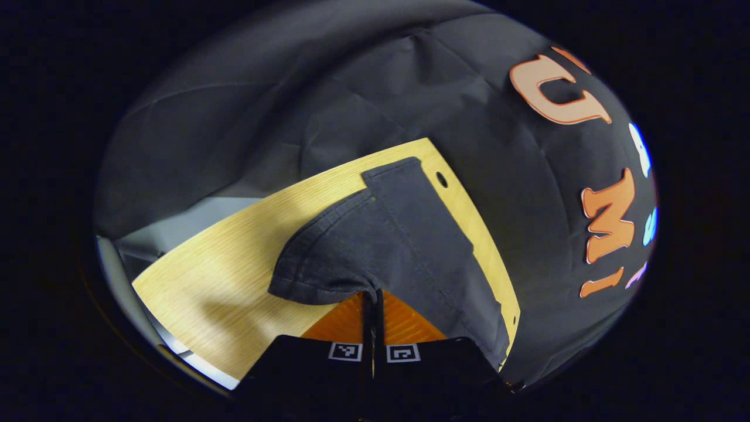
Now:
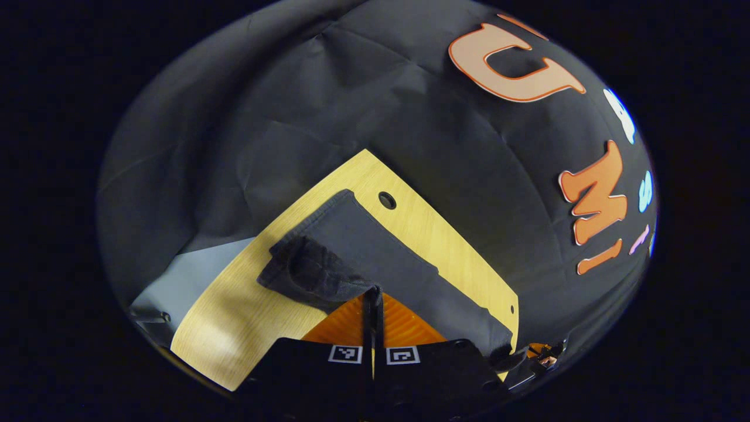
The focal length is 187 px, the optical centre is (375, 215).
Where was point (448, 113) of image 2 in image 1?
[502, 122]
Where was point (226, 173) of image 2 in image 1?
[293, 129]
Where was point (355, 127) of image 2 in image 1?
[422, 117]
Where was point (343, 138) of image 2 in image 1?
[410, 123]
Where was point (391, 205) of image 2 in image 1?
[444, 184]
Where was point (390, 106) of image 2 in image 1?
[458, 107]
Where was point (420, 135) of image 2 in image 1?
[477, 135]
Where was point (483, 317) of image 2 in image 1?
[494, 313]
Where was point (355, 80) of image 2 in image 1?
[435, 79]
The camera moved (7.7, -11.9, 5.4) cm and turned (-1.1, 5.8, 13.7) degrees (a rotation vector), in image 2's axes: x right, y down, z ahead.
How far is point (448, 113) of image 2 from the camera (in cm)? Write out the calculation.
Same point in image 1: (502, 122)
Lens distortion: too large to triangulate
Depth by eye ≈ 37.0 cm
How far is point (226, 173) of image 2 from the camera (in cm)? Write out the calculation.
Same point in image 1: (293, 129)
Lens distortion: too large to triangulate
Depth by eye ≈ 47.6 cm
